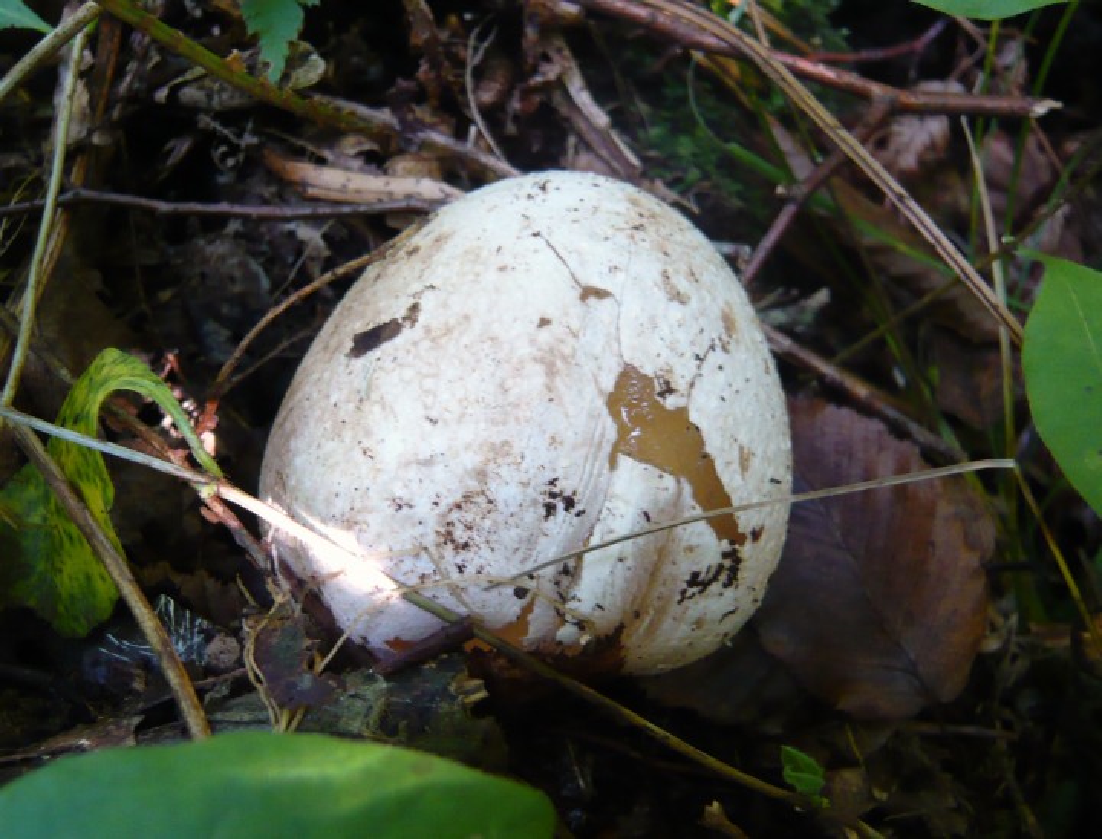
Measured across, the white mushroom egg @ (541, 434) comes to 4.6 centimeters.
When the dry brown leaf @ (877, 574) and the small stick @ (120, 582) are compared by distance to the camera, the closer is the small stick.
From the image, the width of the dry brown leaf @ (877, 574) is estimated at 3.3 centimeters.
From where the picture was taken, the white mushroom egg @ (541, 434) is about 10.9 centimeters away.
